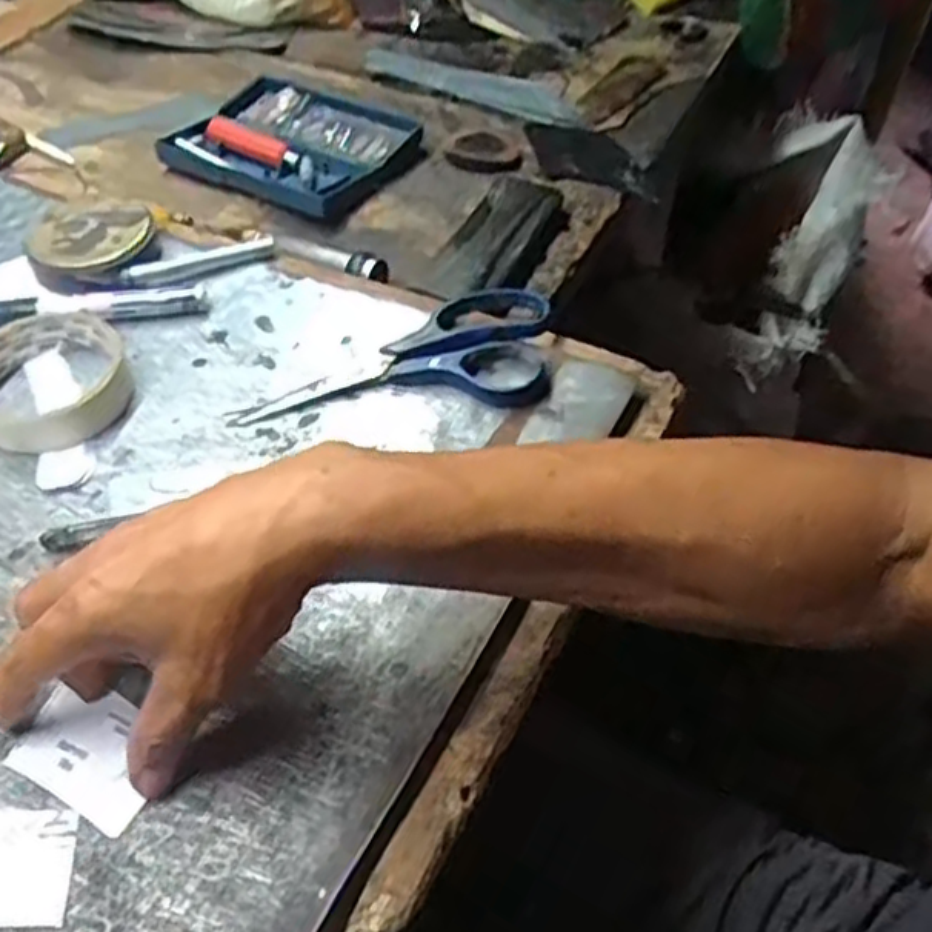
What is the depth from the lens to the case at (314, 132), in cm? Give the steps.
Edge pixels: (155, 147), (421, 125)
Physical size across the view ≈ 20.1 cm
Size in the image = √((421 - 155)² + (147 - 125)²) = 267 px
Focal length ≈ 950 px
Depth = focal length · physical size / size in the image = 950 · 20.1 / 267 = 71.5 cm
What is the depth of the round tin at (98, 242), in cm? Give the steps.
Edge pixels: (34, 271), (151, 213)
Physical size across the view ≈ 8.0 cm
Size in the image = √((151 - 34)² + (271 - 213)²) = 131 px
Depth = focal length · physical size / size in the image = 950 · 8.0 / 131 = 58.0 cm
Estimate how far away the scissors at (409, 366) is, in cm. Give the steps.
Edge pixels: (230, 415), (547, 394)
Physical size across the view ≈ 17.1 cm
Size in the image = √((547 - 230)² + (415 - 394)²) = 318 px
Depth = focal length · physical size / size in the image = 950 · 17.1 / 318 = 51.1 cm
